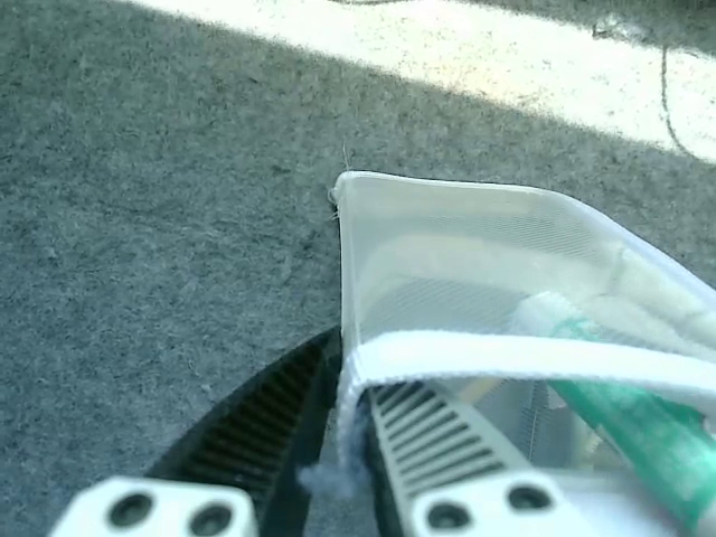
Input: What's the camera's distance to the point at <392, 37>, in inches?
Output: ~11.8in.
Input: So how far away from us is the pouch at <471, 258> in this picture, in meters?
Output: ~0.277m.
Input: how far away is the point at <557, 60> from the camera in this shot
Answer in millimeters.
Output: ~302mm.
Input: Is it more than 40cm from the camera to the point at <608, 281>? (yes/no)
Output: No.
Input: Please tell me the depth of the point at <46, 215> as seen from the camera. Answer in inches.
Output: ~11.5in.
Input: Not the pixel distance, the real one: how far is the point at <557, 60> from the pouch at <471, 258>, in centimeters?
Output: ~13.3cm.
